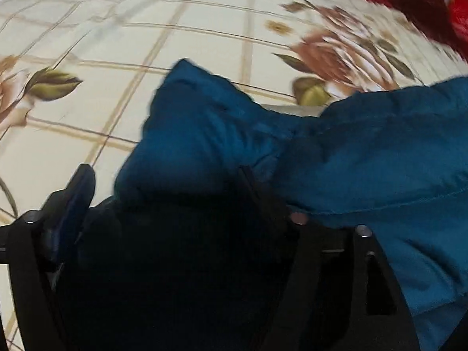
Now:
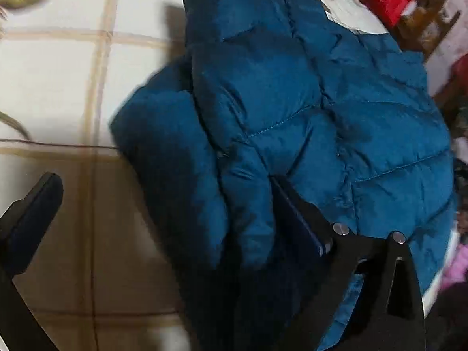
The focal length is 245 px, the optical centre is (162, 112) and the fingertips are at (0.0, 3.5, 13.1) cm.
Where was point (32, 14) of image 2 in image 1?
[54, 105]
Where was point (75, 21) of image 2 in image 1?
[85, 118]
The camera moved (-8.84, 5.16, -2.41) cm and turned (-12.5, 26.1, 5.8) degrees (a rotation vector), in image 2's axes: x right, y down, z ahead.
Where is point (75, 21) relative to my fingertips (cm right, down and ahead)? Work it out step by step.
Same point in image 1: (85, 118)
Lens distortion: noticeable, but triangulation still works here
With the camera's turn undone = (85, 118) rotated by (12.5, -26.1, -5.8) degrees = (-76, 74)
Shift in x = -76 - 75 = -151 px
Pixels from centre = -76 - 162 = -238 px
Depth = (focal length * move right - pixels from centre * move ahead) / shift = (245 * (-8.84) - (-238) * (-2.41)) / (-151) = (-2165.8 - 573.58) / (-151) = -2739.38 / (-151) = 18.1 cm
Right of the camera ≈ -7.1 cm
Down from the camera ≈ -7.5 cm
Offset = (right, down, depth) - fingertips = (-7.1, -7.5, 18.1) - (0.0, 3.5, 13.1) = (-7.1, -11.0, 5.0) cm
Is that point where the fingertips would close? no
